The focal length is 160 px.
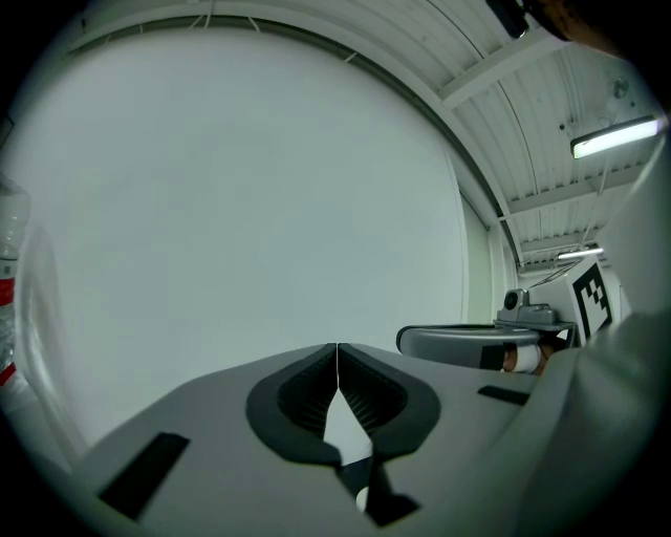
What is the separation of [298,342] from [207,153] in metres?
0.491

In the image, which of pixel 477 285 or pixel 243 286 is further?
pixel 477 285

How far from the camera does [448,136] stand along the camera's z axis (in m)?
1.105

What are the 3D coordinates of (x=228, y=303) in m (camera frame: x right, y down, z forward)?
(-0.209, 0.069, 0.268)

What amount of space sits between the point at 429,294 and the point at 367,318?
1.007ft

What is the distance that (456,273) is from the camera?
678mm

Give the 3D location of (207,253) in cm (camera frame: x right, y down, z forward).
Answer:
(-25.2, -2.9, 25.9)

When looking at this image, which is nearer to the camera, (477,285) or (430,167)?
(430,167)

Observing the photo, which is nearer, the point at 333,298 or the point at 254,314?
the point at 254,314

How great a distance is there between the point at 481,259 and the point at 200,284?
91.45 inches

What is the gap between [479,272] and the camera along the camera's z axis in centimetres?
137.2

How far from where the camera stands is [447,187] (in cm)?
78.1

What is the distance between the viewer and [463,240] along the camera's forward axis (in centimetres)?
78.0

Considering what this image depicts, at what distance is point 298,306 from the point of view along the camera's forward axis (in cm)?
33.1

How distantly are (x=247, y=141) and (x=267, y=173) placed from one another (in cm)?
11.9

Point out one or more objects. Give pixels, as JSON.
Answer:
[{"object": "bottle", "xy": [8, 284]}]

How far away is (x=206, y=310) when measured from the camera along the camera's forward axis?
0.247 meters

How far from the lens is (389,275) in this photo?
1.508 ft
